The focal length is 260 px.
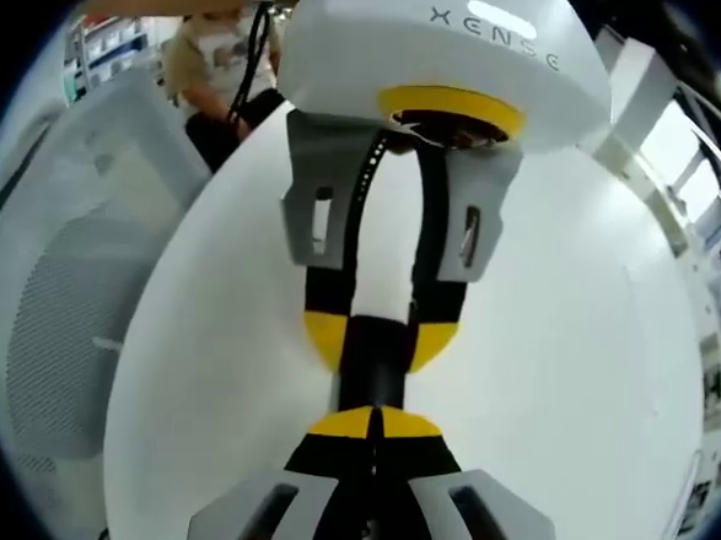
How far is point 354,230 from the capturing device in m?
0.110

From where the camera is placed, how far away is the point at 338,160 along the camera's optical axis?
3.52 inches

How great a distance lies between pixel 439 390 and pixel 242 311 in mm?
142

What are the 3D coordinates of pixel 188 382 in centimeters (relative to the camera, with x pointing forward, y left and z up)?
(13.2, 11.5, -7.2)

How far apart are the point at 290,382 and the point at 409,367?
0.073m

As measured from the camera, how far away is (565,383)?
0.518 feet

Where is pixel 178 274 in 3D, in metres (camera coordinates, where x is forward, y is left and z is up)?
(0.169, 0.144, -0.002)

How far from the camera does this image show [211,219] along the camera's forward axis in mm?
199

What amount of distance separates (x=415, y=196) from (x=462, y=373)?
0.163 m

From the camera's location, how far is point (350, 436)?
7.5 centimetres

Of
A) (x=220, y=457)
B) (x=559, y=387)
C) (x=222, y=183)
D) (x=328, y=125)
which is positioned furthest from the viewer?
(x=222, y=183)

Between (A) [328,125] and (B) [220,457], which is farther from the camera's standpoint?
(B) [220,457]

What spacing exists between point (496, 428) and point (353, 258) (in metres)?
0.154

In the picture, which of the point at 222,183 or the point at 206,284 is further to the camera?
the point at 222,183

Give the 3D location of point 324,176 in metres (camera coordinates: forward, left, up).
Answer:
(0.093, 0.014, 0.035)

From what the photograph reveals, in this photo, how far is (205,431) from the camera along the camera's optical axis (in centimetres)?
11.9

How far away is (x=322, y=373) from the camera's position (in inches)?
5.90

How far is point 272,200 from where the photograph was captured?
8.48 inches

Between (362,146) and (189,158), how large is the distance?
0.221 meters

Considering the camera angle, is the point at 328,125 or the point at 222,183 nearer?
the point at 328,125

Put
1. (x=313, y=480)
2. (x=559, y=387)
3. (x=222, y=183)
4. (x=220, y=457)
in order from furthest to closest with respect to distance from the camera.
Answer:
(x=222, y=183), (x=559, y=387), (x=220, y=457), (x=313, y=480)

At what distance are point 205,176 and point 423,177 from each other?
0.233m

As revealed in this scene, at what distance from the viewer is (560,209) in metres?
0.280
